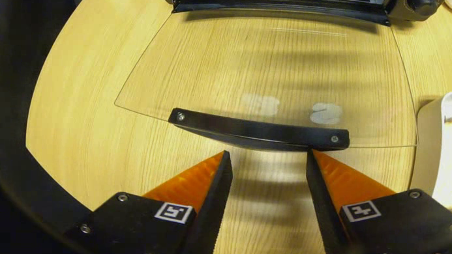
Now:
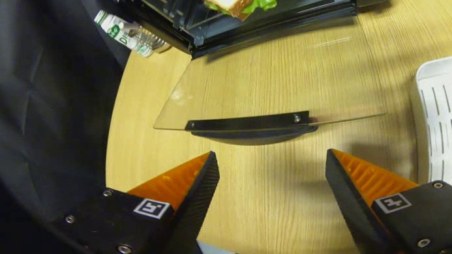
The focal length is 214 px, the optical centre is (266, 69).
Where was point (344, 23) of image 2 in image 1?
[363, 26]
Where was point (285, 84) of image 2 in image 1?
[286, 73]
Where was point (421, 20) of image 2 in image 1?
[436, 50]
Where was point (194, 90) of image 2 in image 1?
[160, 49]
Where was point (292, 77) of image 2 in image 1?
[297, 67]
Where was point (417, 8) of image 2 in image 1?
[433, 37]
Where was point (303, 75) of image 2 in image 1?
[311, 68]
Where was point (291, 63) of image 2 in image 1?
[300, 50]
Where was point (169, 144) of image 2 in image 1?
[109, 111]
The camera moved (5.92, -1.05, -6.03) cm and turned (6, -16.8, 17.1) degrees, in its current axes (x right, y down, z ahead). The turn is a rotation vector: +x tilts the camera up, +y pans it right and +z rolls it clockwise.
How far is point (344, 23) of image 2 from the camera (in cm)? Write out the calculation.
In image 1: (363, 26)
Lens distortion: too large to triangulate
Depth by eye ≈ 24.0 cm
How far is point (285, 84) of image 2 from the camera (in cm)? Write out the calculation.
In image 1: (286, 73)
Lens distortion: small
With the camera's turn undone = (286, 73) rotated by (-6, 16.8, -17.1) degrees = (356, 80)
Parallax in x = 356 - 285 = 71 px
Pixels from centre = 356 - 266 = 90 px
Depth = (focal length × move right - pixels from centre × move ahead) / parallax = (214 × 5.92 - 90 × (-6.03)) / 71 = (1266.88 - (-542.7)) / 71 = 1809.58 / 71 = 25.5 cm
